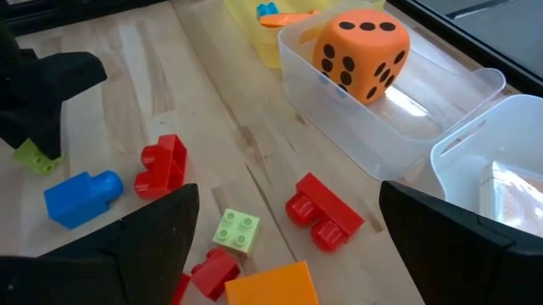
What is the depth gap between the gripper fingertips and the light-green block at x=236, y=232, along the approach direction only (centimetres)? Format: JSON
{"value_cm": 9.9}

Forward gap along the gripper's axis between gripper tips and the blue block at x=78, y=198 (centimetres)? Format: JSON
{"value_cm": 11.8}

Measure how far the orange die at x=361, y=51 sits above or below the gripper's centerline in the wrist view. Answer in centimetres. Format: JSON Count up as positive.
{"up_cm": 5.3}

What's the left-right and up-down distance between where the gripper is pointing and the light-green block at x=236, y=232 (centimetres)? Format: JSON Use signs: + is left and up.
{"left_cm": 3.9, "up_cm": -9.1}

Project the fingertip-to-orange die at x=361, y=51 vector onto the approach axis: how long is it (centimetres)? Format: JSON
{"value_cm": 19.8}

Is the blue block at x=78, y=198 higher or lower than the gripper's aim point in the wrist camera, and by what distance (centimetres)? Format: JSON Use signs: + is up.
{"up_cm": -7.0}

